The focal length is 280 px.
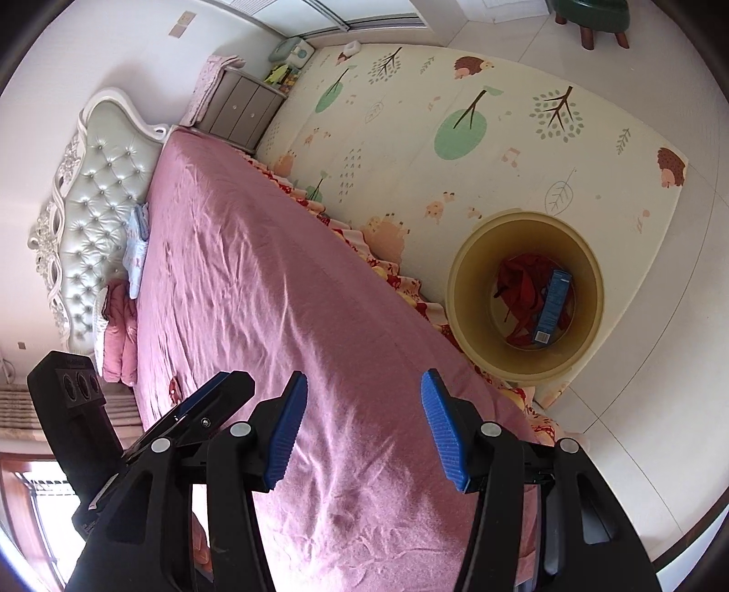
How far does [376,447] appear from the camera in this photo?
25.8cm

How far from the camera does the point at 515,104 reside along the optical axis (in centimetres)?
59.9

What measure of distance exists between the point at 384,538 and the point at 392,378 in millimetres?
191

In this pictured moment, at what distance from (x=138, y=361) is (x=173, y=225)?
1.29m

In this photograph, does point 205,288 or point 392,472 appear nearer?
point 392,472

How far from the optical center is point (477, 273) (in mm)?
554

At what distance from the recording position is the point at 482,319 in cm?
59.6

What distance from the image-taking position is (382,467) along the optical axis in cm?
24.8

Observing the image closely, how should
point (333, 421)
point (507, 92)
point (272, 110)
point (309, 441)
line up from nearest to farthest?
point (333, 421) → point (309, 441) → point (507, 92) → point (272, 110)

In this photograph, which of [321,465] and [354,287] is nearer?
[321,465]

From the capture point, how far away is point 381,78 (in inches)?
35.58

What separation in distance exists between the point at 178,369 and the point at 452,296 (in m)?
0.74

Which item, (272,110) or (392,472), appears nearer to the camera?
(392,472)

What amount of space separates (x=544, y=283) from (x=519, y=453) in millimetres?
615

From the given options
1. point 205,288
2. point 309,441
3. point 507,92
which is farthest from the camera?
point 507,92

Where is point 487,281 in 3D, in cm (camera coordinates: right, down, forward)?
(29.6, -5.9, 62.0)

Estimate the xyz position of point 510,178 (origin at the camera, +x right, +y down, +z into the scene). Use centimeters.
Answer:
(40.7, -35.4, 64.0)

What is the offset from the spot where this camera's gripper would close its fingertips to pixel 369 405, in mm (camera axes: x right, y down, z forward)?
(6, 66, 147)

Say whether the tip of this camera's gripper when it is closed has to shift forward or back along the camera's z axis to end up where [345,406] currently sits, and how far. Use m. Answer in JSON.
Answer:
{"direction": "forward", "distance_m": 0.155}

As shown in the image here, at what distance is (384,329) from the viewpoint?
1.237ft

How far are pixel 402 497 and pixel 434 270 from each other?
64.1 cm

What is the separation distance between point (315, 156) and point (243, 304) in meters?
0.94

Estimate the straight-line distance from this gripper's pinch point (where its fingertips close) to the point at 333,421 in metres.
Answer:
0.19

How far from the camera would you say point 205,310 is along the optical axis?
51.9 centimetres

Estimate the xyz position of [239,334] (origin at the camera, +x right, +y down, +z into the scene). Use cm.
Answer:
(-20.4, 4.6, 42.9)

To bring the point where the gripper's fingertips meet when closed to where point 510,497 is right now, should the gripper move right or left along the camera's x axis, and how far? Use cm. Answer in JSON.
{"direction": "right", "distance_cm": 3.5}

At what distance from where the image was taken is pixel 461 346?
0.46 m
